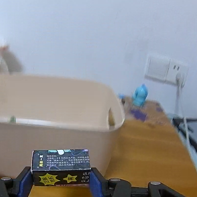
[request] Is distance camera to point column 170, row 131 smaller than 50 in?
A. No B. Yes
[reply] B.
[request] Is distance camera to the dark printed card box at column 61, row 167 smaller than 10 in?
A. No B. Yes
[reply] B.
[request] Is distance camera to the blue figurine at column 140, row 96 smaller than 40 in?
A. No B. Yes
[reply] B.
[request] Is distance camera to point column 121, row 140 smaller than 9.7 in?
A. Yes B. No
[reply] B.
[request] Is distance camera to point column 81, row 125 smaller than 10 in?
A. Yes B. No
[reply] B.
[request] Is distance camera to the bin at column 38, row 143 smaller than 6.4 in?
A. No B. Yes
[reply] A.
